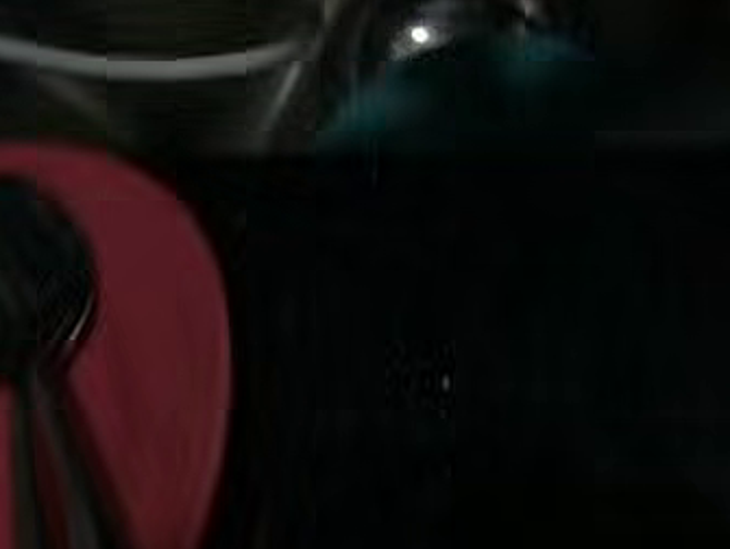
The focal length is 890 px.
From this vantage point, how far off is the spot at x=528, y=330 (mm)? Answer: It's about 181 mm away.
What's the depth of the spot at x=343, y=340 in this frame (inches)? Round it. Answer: Depth: 8 in.
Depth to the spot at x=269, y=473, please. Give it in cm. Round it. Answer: 18 cm from the camera.
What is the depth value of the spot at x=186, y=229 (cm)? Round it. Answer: I'd estimate 21 cm.
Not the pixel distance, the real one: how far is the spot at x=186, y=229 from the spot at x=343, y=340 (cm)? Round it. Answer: I'd say 5 cm.
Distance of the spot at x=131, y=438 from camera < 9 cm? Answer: No
